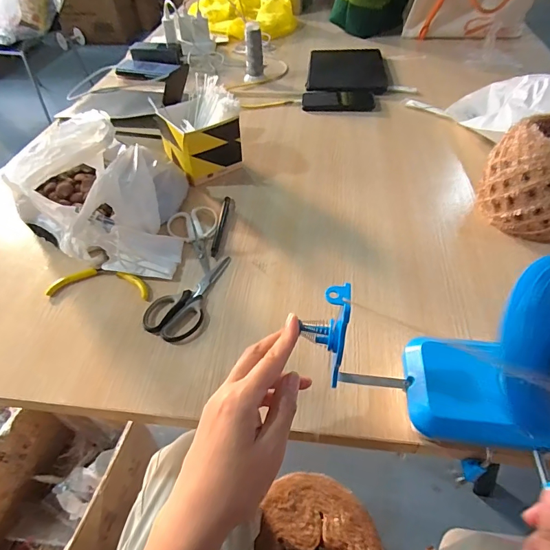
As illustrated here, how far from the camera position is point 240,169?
0.71m

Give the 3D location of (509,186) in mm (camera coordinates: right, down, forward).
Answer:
(320, -121, 537)

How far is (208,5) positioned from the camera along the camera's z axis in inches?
51.91

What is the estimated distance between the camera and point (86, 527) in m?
0.70

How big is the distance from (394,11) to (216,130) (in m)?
0.92

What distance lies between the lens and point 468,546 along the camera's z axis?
53.6 cm

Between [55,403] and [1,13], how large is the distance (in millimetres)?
2587

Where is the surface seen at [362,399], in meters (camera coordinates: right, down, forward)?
(0.092, 0.131, 0.414)

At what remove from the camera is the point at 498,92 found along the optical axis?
2.386 feet

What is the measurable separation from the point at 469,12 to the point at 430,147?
0.64 metres

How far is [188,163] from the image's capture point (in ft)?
2.14

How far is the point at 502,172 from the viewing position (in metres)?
0.54

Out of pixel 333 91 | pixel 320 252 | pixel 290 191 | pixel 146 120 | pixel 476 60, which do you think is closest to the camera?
pixel 320 252

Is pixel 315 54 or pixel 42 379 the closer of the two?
pixel 42 379

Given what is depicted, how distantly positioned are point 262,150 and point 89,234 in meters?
0.38

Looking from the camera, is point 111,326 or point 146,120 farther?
point 146,120

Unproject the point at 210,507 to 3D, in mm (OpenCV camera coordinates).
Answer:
(-43, 153, 258)

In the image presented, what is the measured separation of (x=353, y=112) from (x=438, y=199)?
0.32 metres

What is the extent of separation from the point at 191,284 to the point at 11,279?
0.26m

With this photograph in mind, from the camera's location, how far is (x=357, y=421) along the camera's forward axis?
400mm

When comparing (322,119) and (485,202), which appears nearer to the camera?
(485,202)

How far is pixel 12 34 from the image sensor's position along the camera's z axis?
215.3cm

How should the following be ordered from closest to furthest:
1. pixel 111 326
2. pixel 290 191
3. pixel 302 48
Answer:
pixel 111 326, pixel 290 191, pixel 302 48
